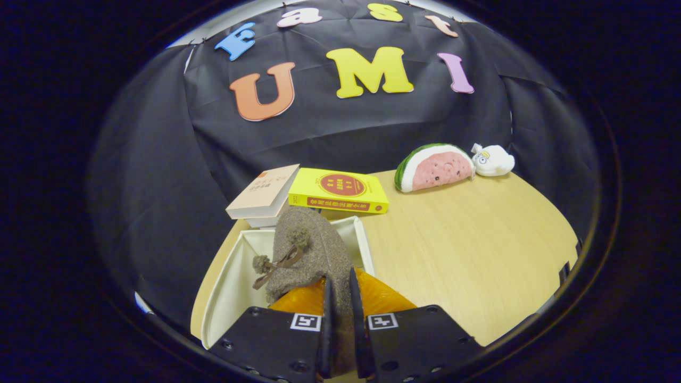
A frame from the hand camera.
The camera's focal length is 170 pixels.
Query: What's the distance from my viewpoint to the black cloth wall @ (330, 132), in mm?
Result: 704 millimeters
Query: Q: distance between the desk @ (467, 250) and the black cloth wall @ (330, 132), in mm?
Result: 698 millimeters
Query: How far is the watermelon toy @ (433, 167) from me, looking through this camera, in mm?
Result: 477 millimeters
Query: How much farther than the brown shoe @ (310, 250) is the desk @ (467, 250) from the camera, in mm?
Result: 134 millimeters
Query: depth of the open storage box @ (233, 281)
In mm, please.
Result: 169 millimeters
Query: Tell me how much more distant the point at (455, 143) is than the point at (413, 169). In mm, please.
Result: 253 millimeters
